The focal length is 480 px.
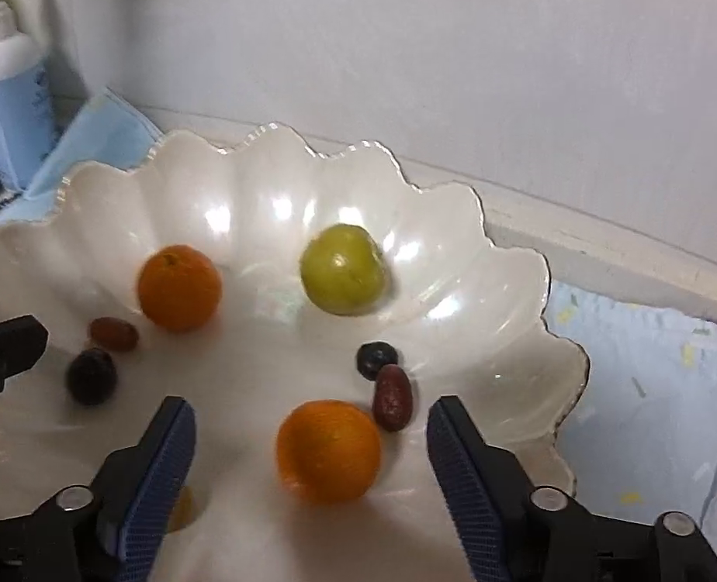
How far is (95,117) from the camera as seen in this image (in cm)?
29.8

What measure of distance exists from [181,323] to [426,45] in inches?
8.09

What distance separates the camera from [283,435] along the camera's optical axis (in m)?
0.189

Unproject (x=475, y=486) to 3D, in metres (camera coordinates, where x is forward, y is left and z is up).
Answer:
(0.086, -0.023, -0.038)

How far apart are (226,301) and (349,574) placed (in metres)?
0.164

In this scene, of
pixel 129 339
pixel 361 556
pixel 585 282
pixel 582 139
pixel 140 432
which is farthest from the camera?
pixel 585 282

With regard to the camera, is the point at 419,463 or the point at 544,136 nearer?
the point at 419,463

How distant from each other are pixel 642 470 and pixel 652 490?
0.045ft

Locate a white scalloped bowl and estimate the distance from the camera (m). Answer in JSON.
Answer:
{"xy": [499, 301], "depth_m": 0.237}

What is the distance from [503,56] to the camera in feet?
0.778

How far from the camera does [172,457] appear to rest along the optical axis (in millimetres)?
93

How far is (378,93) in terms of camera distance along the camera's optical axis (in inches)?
10.77

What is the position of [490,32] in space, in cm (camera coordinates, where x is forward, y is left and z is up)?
(23.0, -7.6, 14.1)

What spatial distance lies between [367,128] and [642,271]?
21.4cm

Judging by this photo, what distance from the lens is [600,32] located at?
21.0 cm

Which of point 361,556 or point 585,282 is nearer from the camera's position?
point 361,556

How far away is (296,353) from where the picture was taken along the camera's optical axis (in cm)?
24.9

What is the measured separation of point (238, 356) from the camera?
0.798 ft
